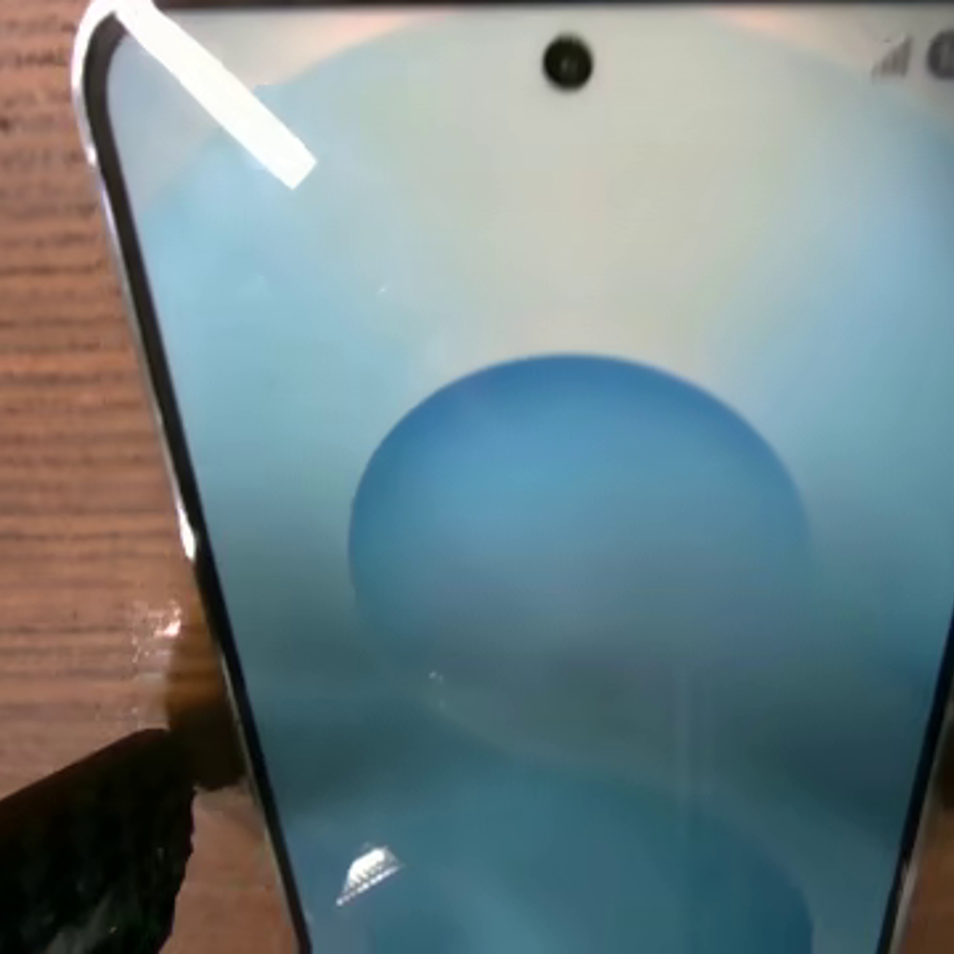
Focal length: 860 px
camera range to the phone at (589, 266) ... 6.5 centimetres.
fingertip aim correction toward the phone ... Left 0.0 centimetres, up 5.8 centimetres.
